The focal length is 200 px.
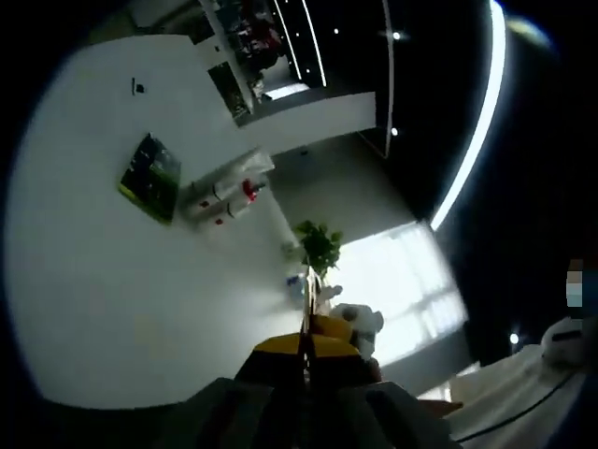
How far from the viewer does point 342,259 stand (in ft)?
8.692

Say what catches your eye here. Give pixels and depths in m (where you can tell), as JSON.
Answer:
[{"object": "leafy green plant", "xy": [318, 245], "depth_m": 1.212}, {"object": "white wall", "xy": [122, 281]}, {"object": "green poster", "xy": [150, 177], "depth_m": 0.227}]

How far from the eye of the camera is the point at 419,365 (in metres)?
1.958

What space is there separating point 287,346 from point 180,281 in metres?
0.247

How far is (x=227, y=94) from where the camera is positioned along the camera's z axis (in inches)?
93.39

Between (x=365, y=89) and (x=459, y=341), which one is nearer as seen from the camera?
(x=459, y=341)

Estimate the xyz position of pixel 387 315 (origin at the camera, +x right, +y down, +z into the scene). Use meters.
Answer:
(1.015, 0.914, 2.280)

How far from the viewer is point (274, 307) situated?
25.83 inches

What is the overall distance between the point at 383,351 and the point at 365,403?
102.76 inches

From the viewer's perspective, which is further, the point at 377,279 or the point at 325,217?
the point at 325,217

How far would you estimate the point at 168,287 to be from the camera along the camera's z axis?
224mm

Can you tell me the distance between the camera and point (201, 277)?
1.036 ft

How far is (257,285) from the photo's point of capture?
578 millimetres

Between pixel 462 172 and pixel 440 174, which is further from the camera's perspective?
pixel 440 174

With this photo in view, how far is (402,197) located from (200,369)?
3275 millimetres

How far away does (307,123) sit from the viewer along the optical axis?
2.456m

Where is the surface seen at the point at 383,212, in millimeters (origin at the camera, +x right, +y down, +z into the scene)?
(1143, -476, 2820)

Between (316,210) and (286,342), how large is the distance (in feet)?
9.670
